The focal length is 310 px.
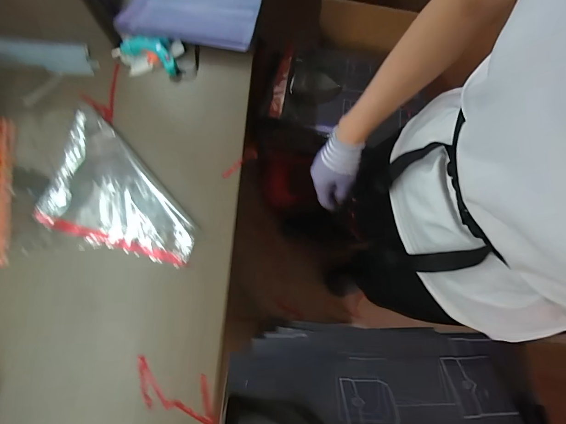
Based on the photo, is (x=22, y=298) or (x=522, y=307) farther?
(x=22, y=298)

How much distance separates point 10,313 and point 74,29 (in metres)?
0.666

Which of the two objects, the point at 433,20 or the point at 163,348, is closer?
the point at 433,20

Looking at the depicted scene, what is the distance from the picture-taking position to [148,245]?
56.3 centimetres

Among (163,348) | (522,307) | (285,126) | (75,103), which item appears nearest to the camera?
(522,307)

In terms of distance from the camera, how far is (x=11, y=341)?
52.6 cm

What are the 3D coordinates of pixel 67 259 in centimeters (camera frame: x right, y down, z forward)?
(-39.2, 8.7, 56.2)

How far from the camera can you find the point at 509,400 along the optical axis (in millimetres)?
421

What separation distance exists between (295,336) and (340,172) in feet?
0.940

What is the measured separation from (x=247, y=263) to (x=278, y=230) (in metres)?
0.180

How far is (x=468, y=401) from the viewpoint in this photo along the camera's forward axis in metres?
0.424

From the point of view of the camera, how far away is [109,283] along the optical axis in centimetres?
55.3

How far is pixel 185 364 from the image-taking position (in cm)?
51.9

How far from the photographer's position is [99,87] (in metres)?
0.697

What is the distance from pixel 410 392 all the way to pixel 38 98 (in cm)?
89.5

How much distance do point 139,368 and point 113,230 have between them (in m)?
0.247

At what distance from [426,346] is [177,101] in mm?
667

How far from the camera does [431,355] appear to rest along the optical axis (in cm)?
47.6

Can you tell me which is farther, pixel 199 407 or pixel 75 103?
pixel 75 103

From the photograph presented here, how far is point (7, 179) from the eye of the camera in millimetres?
627

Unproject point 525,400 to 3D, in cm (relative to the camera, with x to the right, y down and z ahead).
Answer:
(32.8, 25.5, 41.6)

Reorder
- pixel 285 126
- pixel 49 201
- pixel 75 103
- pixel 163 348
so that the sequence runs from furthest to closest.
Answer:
pixel 285 126 → pixel 75 103 → pixel 49 201 → pixel 163 348

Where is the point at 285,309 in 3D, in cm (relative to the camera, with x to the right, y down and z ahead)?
(1.2, 39.6, 124.4)
